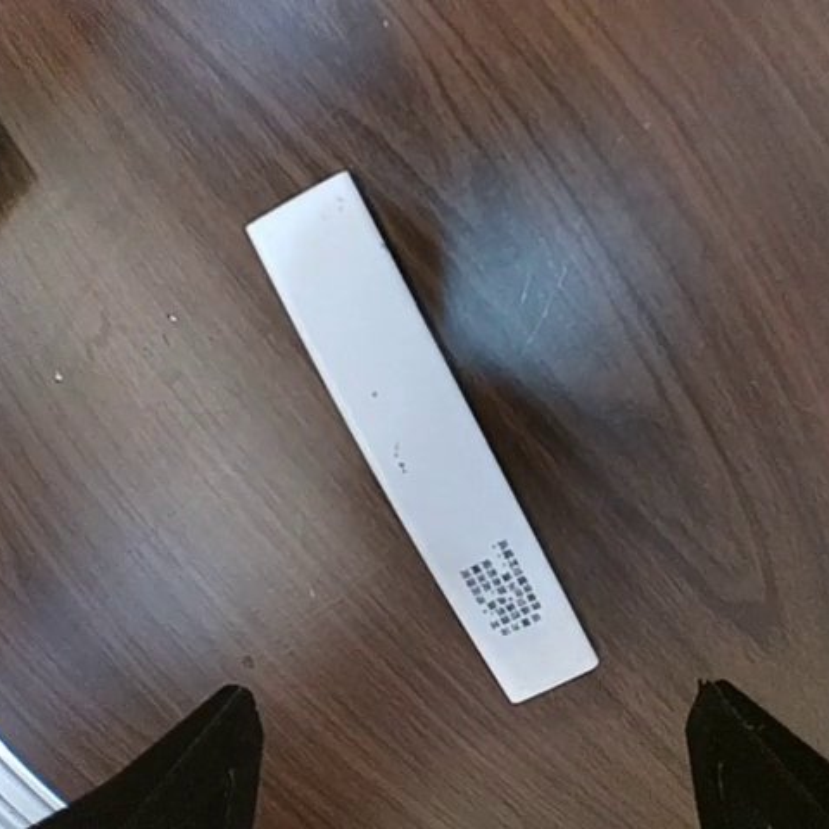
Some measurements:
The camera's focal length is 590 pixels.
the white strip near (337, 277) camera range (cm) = 13.7
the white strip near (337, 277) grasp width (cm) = 2.8
